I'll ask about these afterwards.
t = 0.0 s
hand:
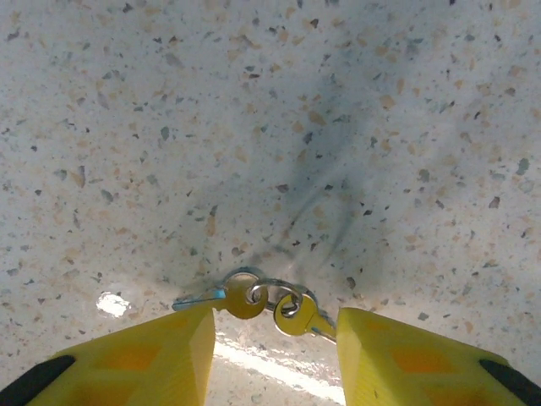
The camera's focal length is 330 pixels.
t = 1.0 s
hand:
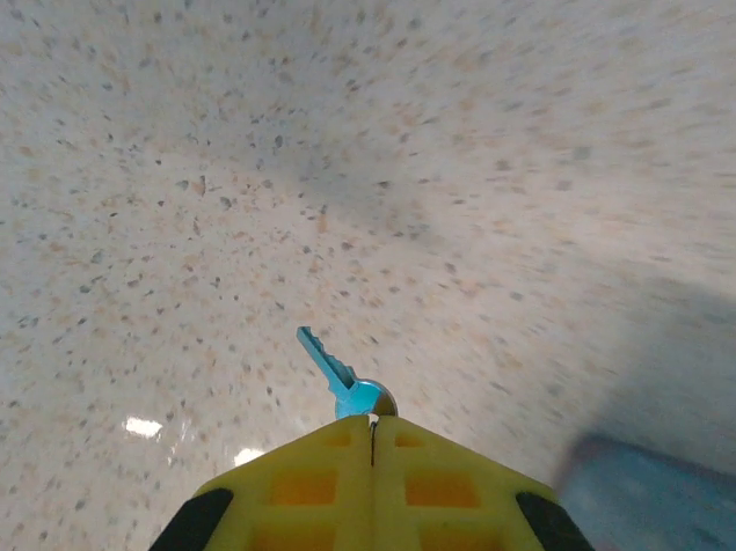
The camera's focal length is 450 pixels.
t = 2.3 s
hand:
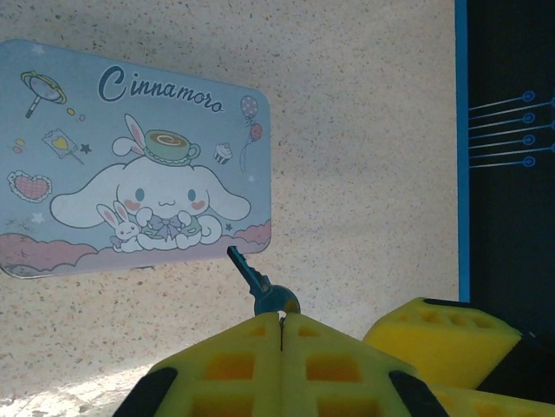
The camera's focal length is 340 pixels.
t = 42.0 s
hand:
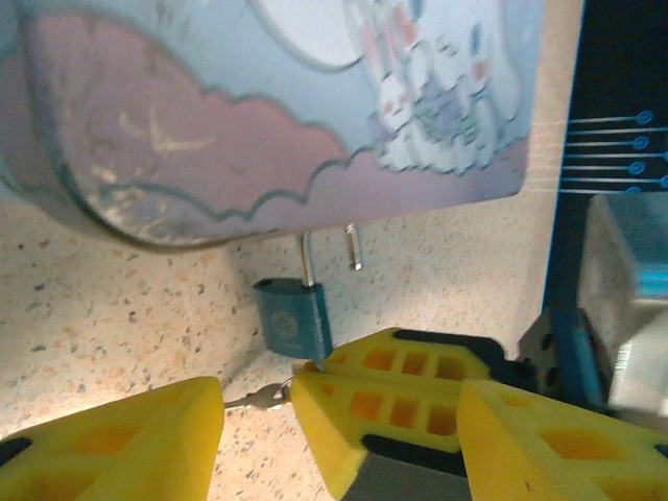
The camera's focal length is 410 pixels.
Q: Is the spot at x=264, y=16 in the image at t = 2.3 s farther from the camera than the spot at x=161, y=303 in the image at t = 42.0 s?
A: yes
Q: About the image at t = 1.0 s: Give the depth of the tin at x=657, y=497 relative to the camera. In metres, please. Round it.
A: about 0.14 meters
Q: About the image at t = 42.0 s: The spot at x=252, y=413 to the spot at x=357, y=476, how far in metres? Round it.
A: about 0.06 meters
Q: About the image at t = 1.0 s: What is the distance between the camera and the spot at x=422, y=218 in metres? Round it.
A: about 0.15 meters
